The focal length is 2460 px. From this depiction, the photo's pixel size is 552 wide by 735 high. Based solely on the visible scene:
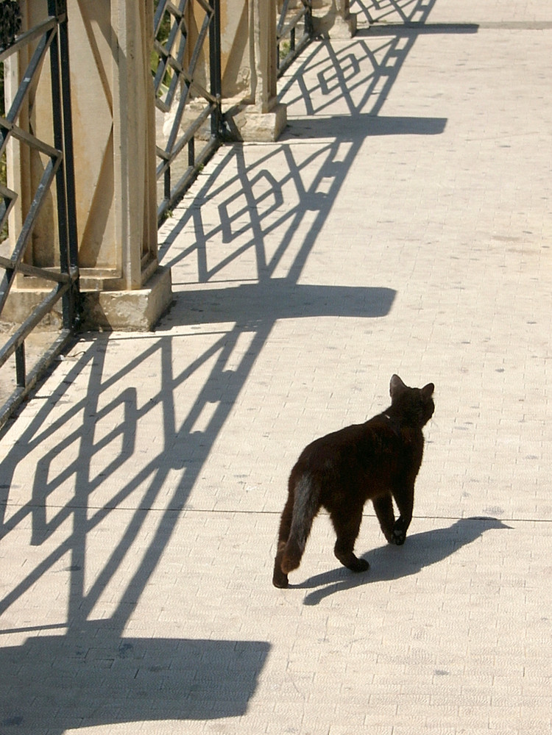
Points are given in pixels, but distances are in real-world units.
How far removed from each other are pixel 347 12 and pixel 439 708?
71.8ft

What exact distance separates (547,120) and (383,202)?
4.55m

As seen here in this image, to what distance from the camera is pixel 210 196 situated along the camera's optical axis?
19375 mm

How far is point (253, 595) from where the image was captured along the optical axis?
9008mm

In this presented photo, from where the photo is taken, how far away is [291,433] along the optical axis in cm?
1173

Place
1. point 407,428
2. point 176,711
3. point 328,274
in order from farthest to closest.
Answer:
point 328,274 → point 407,428 → point 176,711

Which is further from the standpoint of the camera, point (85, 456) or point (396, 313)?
point (396, 313)

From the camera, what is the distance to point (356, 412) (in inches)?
477

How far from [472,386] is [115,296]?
8.21 ft

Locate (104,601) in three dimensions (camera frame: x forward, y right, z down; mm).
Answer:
(8906, -619, 849)

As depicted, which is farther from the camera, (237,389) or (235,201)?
(235,201)

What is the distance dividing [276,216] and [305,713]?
11.0m

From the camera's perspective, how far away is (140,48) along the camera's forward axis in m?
13.7

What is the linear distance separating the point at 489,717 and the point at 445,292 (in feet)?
26.2

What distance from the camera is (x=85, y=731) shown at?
7414 millimetres

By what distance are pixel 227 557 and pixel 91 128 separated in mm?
4912

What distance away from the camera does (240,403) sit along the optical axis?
1241 centimetres

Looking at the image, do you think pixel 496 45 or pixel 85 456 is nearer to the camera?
pixel 85 456

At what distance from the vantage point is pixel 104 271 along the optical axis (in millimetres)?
14344

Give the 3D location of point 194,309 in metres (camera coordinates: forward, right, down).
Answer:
(15.05, -0.50, -0.36)

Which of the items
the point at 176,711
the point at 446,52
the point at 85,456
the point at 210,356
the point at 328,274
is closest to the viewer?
the point at 176,711

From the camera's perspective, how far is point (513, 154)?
21.0 metres

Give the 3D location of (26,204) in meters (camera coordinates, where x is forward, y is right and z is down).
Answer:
(13.85, -1.40, -0.92)
